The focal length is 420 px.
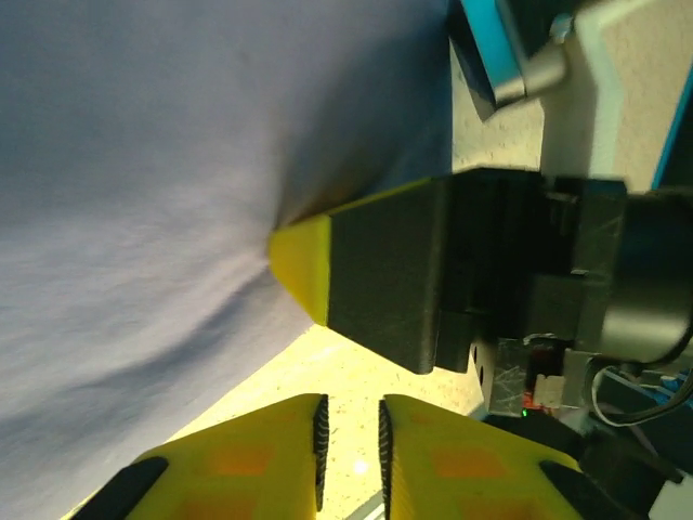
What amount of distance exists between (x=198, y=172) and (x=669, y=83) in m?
0.479

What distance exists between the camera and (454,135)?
0.225 meters

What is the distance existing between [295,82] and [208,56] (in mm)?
31

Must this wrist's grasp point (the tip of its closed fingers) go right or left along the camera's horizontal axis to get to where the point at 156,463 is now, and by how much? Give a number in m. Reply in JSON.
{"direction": "left", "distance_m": 0.029}

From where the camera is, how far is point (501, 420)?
0.423 m

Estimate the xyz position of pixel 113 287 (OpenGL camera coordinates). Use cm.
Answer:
(-7.7, -0.9, -13.8)

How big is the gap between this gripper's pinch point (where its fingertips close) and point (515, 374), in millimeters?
51

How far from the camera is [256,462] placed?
69 millimetres

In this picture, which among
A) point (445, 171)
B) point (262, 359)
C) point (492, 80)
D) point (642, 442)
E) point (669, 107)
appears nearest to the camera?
point (492, 80)

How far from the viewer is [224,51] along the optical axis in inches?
5.19

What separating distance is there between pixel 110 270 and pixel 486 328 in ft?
0.396

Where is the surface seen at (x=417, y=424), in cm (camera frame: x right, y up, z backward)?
(1.2, -2.9, -7.4)

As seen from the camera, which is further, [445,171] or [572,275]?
[445,171]

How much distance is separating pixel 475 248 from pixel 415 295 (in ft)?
0.073

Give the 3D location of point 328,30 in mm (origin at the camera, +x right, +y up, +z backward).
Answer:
(-6, 82, -150)

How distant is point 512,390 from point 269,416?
0.073 m

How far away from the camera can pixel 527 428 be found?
1.358 feet

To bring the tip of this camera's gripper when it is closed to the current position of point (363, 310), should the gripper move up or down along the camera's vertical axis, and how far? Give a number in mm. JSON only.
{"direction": "up", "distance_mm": 19}

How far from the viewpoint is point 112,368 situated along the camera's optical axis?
14.8cm

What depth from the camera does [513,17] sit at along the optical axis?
0.121 metres

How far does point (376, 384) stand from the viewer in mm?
262

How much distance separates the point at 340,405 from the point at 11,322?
17.0 cm

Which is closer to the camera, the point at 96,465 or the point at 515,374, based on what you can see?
the point at 515,374

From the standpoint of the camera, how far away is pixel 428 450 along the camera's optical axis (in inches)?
2.63

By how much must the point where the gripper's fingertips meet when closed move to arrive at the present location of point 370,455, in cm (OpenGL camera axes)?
(1.6, -10.2, -19.8)

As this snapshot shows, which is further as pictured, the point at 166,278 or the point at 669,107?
the point at 669,107

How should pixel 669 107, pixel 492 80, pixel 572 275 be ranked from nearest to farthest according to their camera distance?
pixel 572 275 < pixel 492 80 < pixel 669 107
